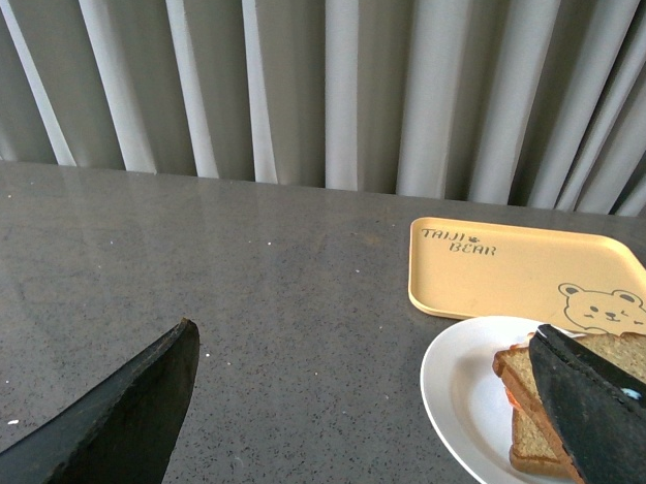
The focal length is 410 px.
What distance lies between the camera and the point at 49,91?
738mm

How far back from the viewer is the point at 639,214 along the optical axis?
2.215 ft

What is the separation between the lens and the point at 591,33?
22.02 inches

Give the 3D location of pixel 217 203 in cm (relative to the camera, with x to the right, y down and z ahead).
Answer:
(-18.3, -6.6, 71.7)

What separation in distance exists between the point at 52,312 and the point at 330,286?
0.326 m

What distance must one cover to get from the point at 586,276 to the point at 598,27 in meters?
0.333

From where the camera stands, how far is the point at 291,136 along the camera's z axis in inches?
28.30

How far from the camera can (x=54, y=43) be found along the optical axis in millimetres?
706

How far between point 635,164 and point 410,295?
440 mm

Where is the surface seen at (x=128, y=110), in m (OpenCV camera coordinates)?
(-0.345, -0.233, 0.731)

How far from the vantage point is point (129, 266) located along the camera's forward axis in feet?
1.809

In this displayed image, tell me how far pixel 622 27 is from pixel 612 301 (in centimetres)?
35.3

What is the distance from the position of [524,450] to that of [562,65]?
1.788 feet

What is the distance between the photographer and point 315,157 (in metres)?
0.762

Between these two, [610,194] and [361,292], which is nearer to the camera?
[361,292]

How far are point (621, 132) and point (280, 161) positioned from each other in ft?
1.747

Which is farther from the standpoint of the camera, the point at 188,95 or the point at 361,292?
the point at 188,95

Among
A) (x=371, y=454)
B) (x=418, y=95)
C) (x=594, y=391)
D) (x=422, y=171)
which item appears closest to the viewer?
(x=594, y=391)

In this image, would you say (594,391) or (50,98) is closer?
(594,391)

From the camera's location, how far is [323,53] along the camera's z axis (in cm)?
66.5

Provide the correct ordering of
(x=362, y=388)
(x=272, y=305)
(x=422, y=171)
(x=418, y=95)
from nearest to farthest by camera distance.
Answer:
(x=362, y=388) → (x=272, y=305) → (x=418, y=95) → (x=422, y=171)

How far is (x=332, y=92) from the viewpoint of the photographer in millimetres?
662

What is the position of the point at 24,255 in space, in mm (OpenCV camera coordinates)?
(-419, 19, 573)
